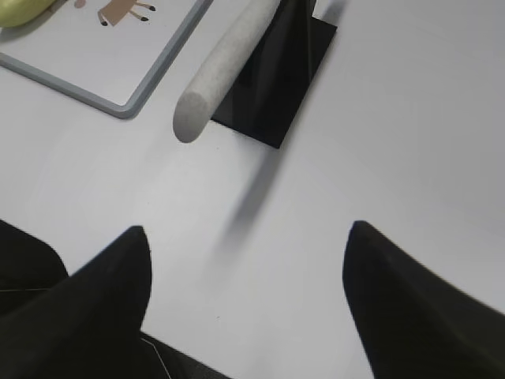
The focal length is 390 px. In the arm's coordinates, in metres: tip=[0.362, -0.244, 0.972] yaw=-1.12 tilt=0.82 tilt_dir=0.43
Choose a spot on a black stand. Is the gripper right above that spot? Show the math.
Black stand: pixel (275, 79)
Where the gripper would land: (241, 305)
Gap right in the image ≈ 0.030 m
Gap up in the image ≈ 0.186 m
Image right, in the arm's axes = (cos(yaw), sin(yaw)) = (cos(-1.12), sin(-1.12)) = (0.436, -0.900)
Image up, in the arm's axes = (-sin(yaw), cos(yaw)) = (0.900, 0.436)
Move = gap right × image right + gap up × image up = 0.030 × (0.436, -0.900) + 0.186 × (0.900, 0.436) = (0.180, 0.054) m
Goal = tip + move = (0.362, -0.244) + (0.180, 0.054) = (0.542, -0.190) m
Distance to move = √(0.180² + 0.054²) = 0.188 m
Lined up (within 0.02 m)? 0.188 ≥ 0.02, so no
